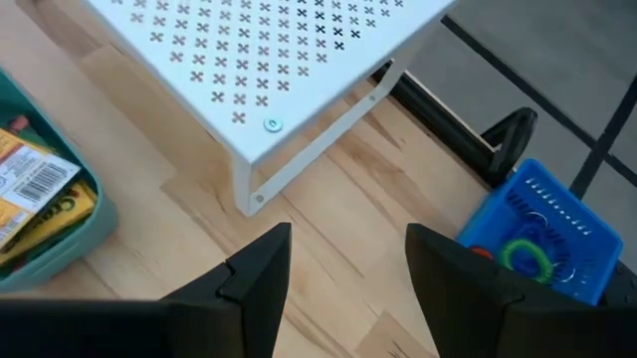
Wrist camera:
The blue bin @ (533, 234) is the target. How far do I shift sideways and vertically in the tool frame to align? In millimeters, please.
210 right / 111 down

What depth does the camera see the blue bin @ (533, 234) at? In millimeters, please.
331

